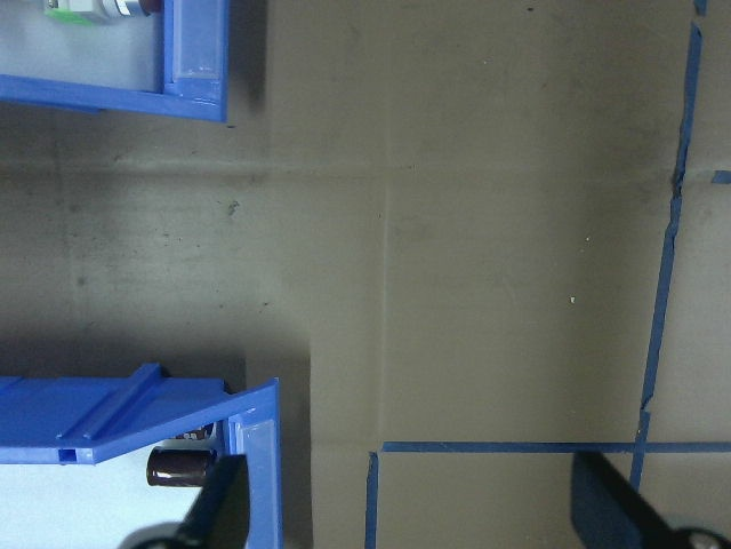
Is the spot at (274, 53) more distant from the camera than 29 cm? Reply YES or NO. YES
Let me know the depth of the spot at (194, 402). roughly 40.7 cm
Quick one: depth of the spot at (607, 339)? roughly 45.1 cm
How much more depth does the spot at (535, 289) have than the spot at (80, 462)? roughly 12.6 cm
